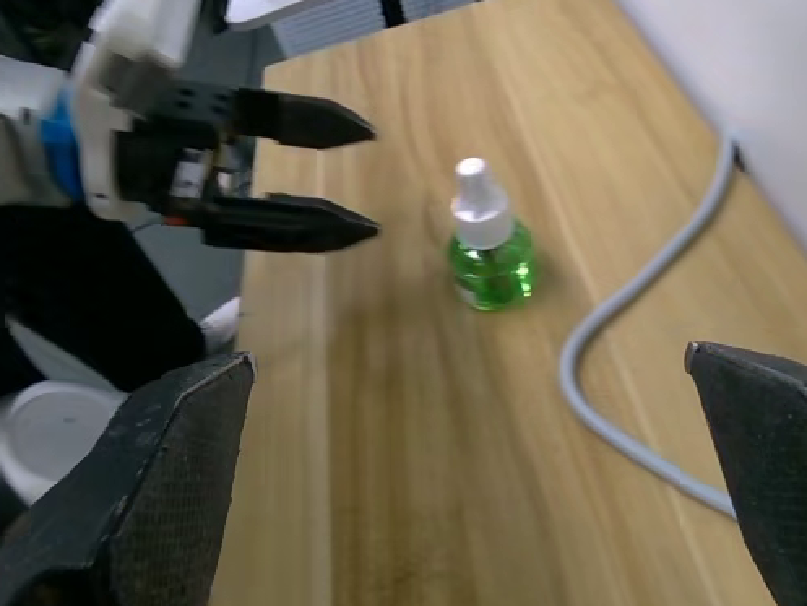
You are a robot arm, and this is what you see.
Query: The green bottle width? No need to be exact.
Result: Around 36 mm, I'd say.
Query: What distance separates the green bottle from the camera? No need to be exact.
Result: Its depth is about 300 mm.
